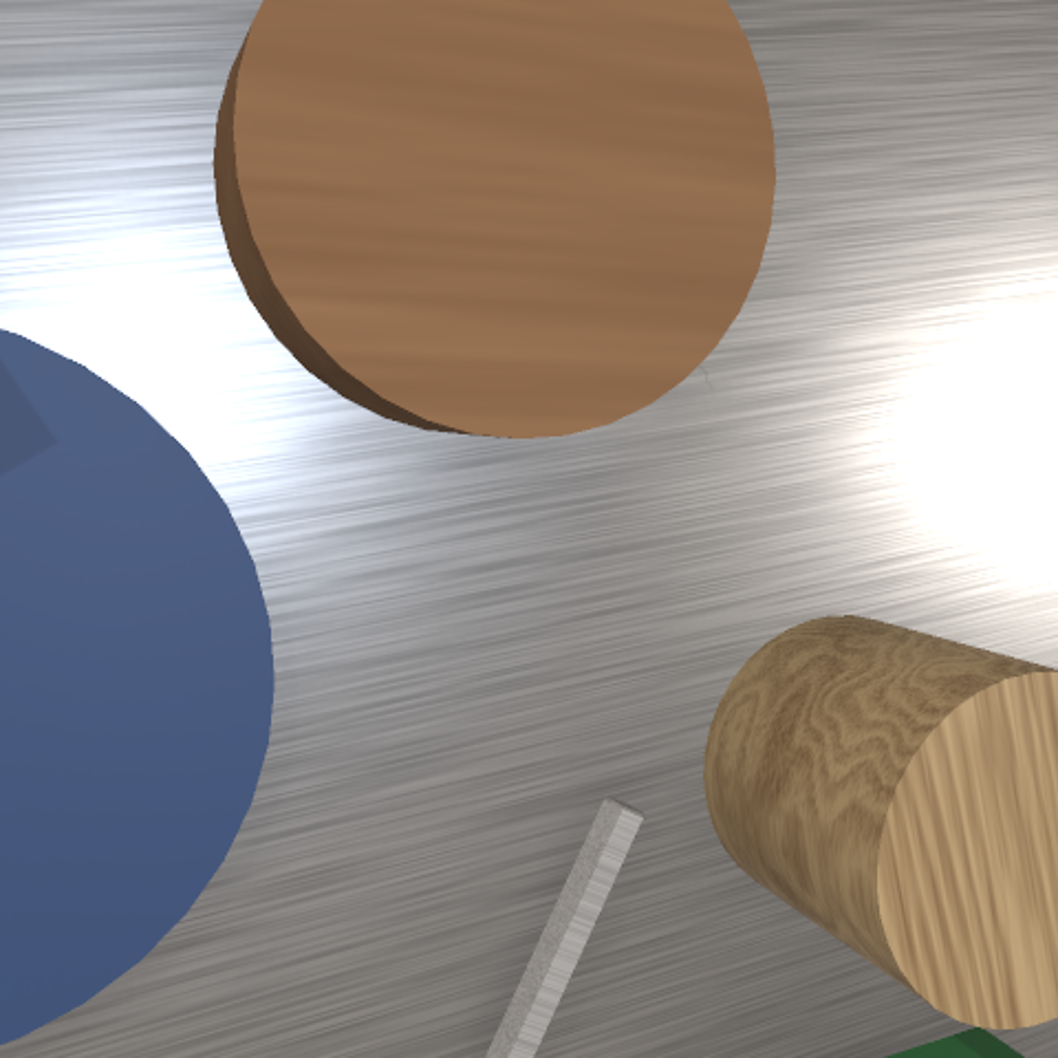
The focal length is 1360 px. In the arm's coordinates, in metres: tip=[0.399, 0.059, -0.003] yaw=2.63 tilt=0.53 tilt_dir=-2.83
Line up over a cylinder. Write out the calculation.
Cylinder: pixel (497, 201)
Going straight down, the gripper lands at: (343, 644)
Error right in the image ≈ 0.014 m
Error up in the image ≈ 0.053 m
Image right, in the arm's axes = (cos(yaw), sin(yaw)) = (cos(2.63), sin(2.63)) = (-0.872, 0.490)
Image up, in the arm's axes = (-sin(yaw), cos(yaw)) = (-0.490, -0.872)
Move = error right * image right + error up * image up = 0.014 * (-0.872, 0.490) + 0.053 * (-0.490, -0.872) = (-0.038, -0.039) m
Target = tip + move = (0.399, 0.059) + (-0.038, -0.039) = (0.361, 0.020) m
Length of the move = sqrt((-0.038)^2 + (-0.039)^2) = 0.054 m
Already lined up (within 0.02 m)? 0.054 >= 0.02, so no
